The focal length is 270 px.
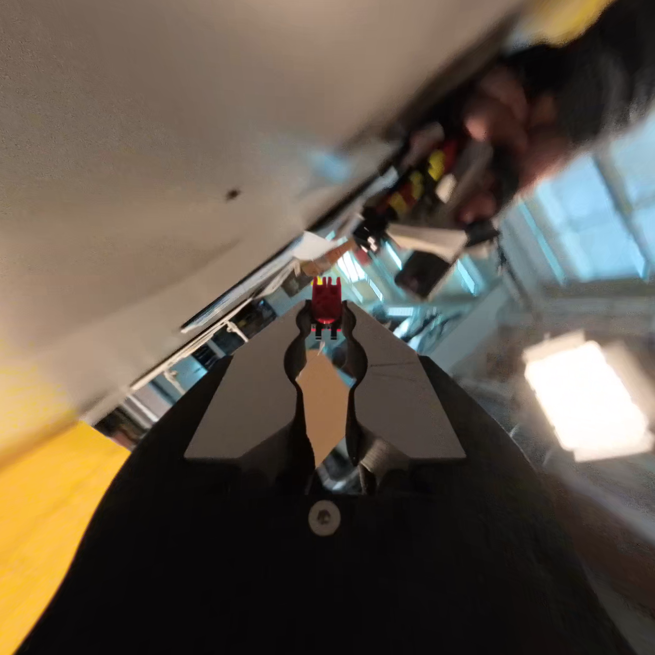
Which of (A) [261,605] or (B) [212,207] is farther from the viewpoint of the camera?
(B) [212,207]

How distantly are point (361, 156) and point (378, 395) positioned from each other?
0.506ft

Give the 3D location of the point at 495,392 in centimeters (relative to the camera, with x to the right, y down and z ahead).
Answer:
(162.1, 62.3, 264.7)

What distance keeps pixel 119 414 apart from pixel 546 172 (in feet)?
10.145

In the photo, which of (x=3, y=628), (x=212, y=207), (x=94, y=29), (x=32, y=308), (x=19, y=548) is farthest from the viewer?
(x=19, y=548)

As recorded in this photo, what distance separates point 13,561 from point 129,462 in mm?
262

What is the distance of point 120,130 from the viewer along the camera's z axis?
1.63 inches

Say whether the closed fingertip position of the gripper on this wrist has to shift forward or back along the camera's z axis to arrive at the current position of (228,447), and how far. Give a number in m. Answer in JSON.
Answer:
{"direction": "back", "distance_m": 0.087}

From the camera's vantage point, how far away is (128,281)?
9.0 cm

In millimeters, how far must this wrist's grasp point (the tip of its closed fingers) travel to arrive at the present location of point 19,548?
294

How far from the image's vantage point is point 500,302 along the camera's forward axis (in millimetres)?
3542

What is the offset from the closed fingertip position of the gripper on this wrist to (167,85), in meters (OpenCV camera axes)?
(-0.023, -0.022, -0.112)

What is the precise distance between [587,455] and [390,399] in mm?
1205

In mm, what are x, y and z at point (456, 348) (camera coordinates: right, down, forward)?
(1597, 260, 3409)

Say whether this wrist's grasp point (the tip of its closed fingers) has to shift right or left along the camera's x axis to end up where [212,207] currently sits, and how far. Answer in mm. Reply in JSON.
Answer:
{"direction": "left", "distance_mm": 36}

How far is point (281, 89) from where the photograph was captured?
0.198 feet

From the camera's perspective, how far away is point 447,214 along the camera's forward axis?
16.8cm

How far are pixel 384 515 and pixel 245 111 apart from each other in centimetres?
8.5

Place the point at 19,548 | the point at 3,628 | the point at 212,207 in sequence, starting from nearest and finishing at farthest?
the point at 212,207 < the point at 3,628 < the point at 19,548

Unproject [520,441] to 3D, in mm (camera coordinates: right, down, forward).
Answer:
(1494, 882, 2125)

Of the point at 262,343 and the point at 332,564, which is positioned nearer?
the point at 332,564

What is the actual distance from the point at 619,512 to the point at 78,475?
2.518 metres

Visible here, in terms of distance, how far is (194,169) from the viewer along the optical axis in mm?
63

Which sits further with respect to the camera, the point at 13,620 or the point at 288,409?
the point at 13,620

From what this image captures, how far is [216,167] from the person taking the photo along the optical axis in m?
0.069

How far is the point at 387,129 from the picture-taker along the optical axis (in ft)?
0.506

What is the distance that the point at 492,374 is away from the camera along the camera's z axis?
3.346m
